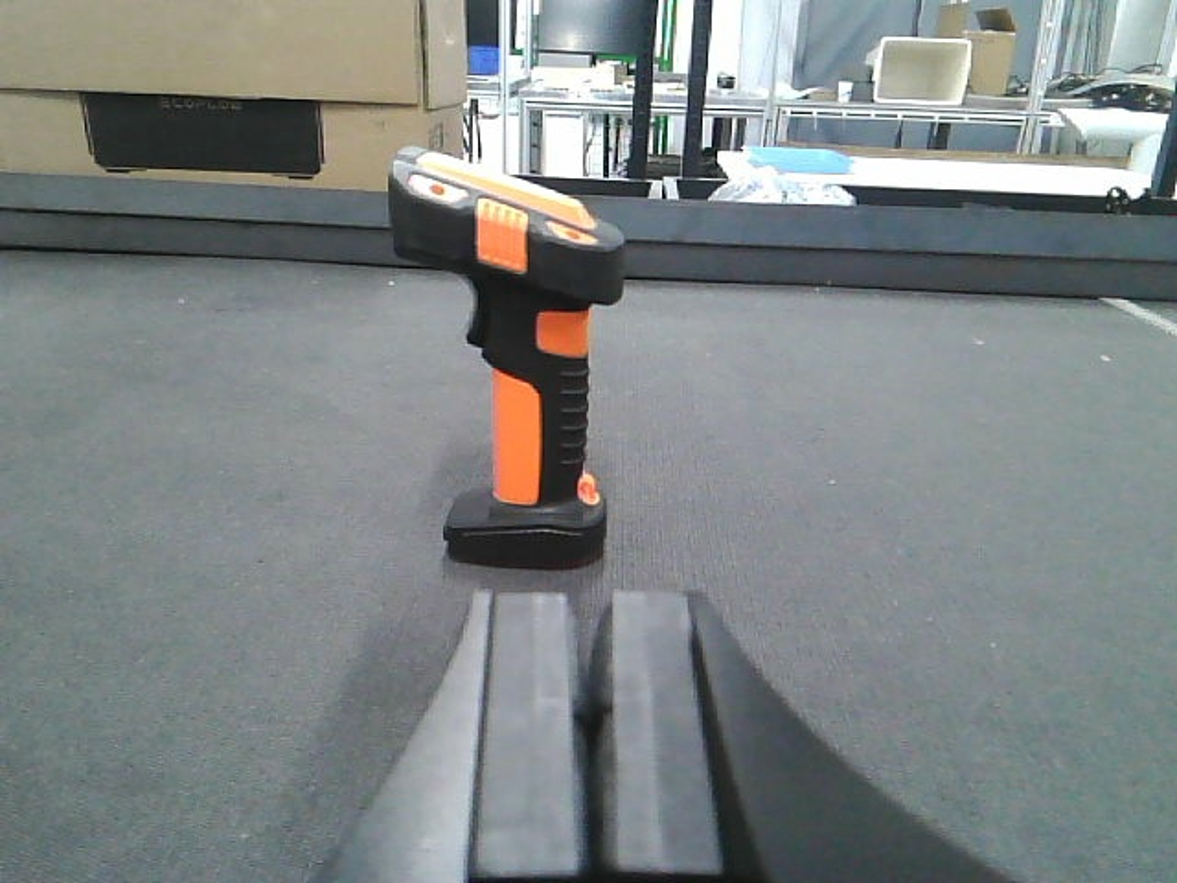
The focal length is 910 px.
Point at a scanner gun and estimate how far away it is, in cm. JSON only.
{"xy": [523, 370], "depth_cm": 40.6}
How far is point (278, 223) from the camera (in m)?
0.96
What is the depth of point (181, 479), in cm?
50.5
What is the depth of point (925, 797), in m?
0.31
